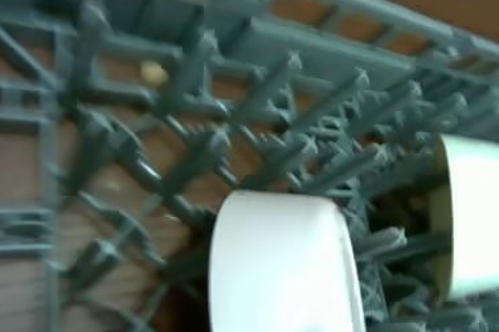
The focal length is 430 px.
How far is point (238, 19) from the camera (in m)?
0.276
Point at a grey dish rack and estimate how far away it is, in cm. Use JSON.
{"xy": [445, 89], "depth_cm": 40.5}
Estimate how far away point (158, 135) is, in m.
0.276
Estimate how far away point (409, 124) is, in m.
0.393
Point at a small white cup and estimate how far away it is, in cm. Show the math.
Location: (286, 320)
Opposite edges: (211, 320), (361, 301)
Apparent size = sqrt((361 - 211)**2 + (320 - 301)**2) = 151 px
Real size ~ 5.9 cm
Distance from the camera = focal length * real size / apparent size = 430 * 5.9 / 151 = 16.8 cm
